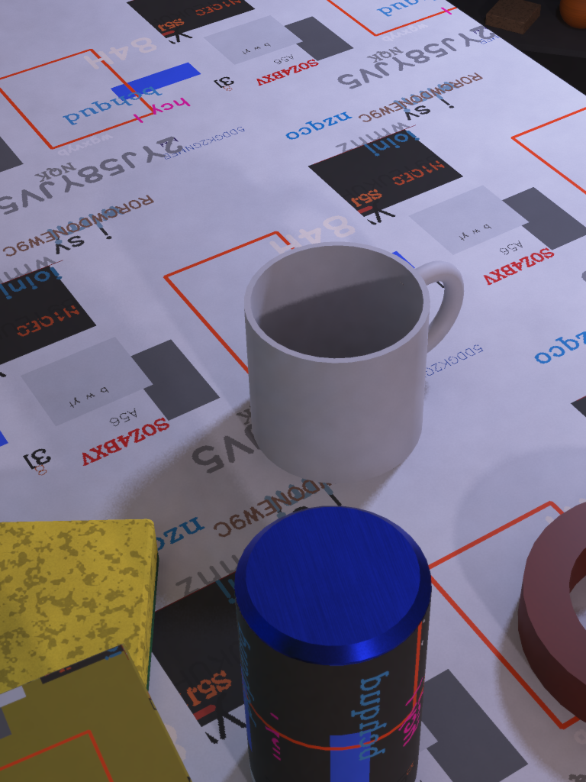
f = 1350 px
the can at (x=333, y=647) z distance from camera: 42.8 centimeters
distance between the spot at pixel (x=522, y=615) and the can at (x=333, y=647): 16.2 centimeters
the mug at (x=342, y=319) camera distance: 67.6 centimeters
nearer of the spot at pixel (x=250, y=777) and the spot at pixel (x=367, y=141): The spot at pixel (x=250, y=777)
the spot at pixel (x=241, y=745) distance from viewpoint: 54.1 centimeters
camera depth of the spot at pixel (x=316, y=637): 43.1 centimeters
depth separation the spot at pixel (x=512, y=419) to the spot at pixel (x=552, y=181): 14.1 centimeters
